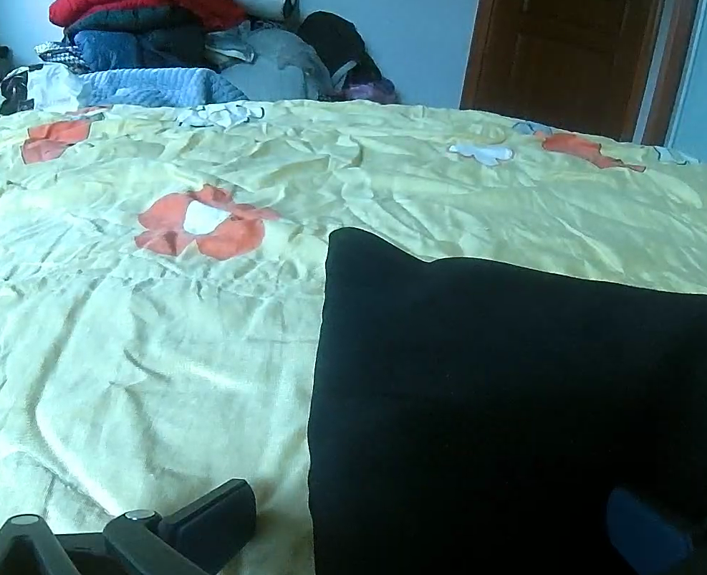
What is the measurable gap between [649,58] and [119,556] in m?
2.80

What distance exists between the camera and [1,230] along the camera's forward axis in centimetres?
30.6

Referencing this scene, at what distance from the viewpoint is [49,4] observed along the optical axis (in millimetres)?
2089

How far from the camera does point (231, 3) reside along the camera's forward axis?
179.1 cm

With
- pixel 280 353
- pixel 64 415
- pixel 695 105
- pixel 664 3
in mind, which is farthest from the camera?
pixel 664 3

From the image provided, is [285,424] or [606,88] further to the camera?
[606,88]

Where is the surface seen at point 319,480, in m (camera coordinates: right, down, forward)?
(-0.011, 0.055, 0.146)

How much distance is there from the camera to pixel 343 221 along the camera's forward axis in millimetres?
333

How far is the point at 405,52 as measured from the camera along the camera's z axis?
231.3 centimetres

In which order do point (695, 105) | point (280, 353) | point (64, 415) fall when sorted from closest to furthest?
point (64, 415), point (280, 353), point (695, 105)

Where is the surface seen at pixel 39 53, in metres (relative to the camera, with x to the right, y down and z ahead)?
(-1.105, -0.837, 1.481)

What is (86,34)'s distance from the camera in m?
1.54

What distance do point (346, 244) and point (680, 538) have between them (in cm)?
17.9

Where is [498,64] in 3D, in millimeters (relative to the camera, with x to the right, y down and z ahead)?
(633, -1061, 2280)

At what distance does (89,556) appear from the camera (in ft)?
0.26

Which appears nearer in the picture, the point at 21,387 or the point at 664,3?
the point at 21,387

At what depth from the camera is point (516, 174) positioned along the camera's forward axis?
1.462 ft

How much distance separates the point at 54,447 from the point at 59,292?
108mm

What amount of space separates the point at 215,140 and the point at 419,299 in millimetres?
364

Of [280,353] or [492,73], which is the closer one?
[280,353]

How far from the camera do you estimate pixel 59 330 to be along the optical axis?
0.22m

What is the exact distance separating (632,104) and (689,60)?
4.057 ft

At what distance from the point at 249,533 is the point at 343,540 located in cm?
2.6
